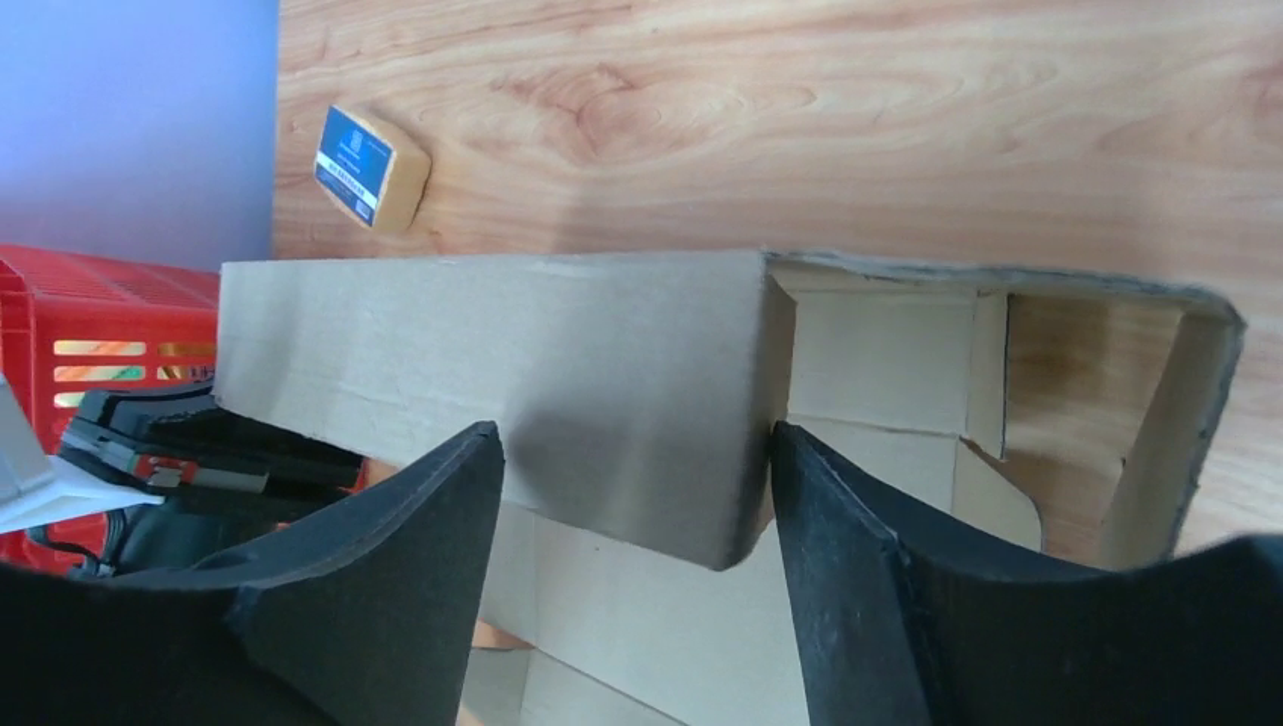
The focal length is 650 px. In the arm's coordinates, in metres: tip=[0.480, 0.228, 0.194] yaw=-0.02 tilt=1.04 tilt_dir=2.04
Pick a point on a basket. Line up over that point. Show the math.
Basket: at (109, 321)
Spot straight below the gripper: (608, 437)
Error right in the picture ≈ -0.379 m
Error up in the picture ≈ 0.039 m
Picture right, in the arm's axes = (cos(yaw), sin(yaw)) = (cos(-0.02), sin(-0.02)) = (1.000, -0.020)
Picture up, in the arm's axes = (-sin(yaw), cos(yaw)) = (0.020, 1.000)
Move = error right × picture right + error up × picture up = -0.379 × (1.000, -0.020) + 0.039 × (0.020, 1.000) = (-0.378, 0.047) m
Target = tip + move = (0.480, 0.228) + (-0.378, 0.047) = (0.102, 0.275) m
Distance to move = √((-0.378)² + 0.047²) = 0.381 m
Lined up already (within 0.02 m)? 0.381 ≥ 0.02, so no
